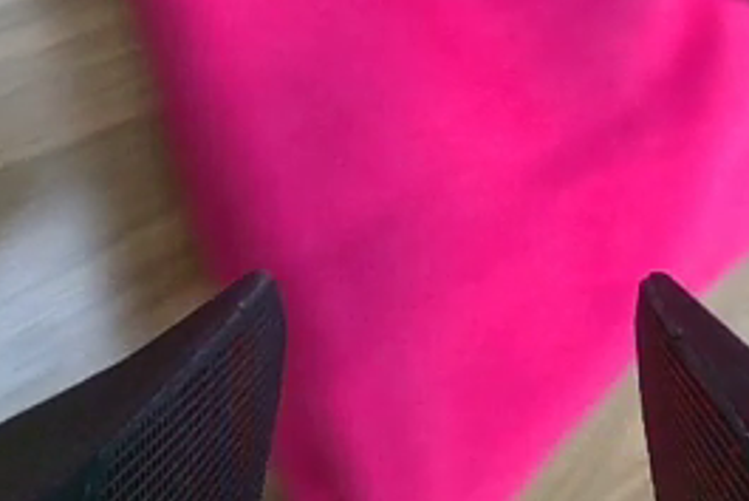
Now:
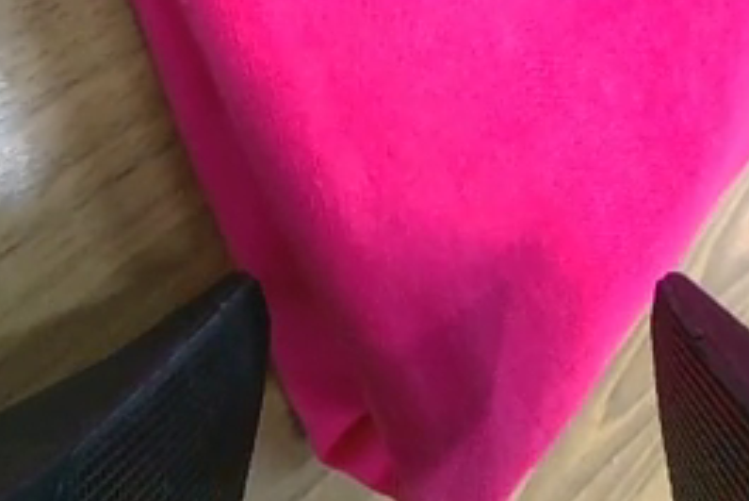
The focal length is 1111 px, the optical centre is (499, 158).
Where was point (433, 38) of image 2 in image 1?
[408, 201]
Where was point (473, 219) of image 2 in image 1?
[433, 344]
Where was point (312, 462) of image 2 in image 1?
out of view
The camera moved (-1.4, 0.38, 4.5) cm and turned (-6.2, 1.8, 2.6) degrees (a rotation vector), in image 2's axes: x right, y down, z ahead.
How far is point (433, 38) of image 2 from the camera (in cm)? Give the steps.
Same point in image 1: (408, 201)
Lens distortion: small
With the camera's turn undone = (408, 201) rotated by (6.2, -1.8, -2.6) degrees = (372, 86)
Shift in x = 372 − 433 = -61 px
Pixels from centre = 372 − 499 = -127 px
Depth = (focal length × move right − pixels from centre × move ahead) / shift = (1111 × (-1.4) − (-127) × 4.5) / (-61) = (-1555.4 − (-571.5)) / (-61) = -983.9 / (-61) = 16.1 cm
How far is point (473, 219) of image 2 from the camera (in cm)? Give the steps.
Same point in image 1: (433, 344)
Lens distortion: small
With the camera's turn undone = (433, 344) rotated by (6.2, -1.8, -2.6) degrees = (405, 226)
Shift in x = 405 − 473 = -68 px
Pixels from centre = 405 − 499 = -94 px
Depth = (focal length × move right − pixels from centre × move ahead) / shift = (1111 × (-1.4) − (-94) × 4.5) / (-68) = (-1555.4 − (-423)) / (-68) = -1132.4 / (-68) = 16.7 cm
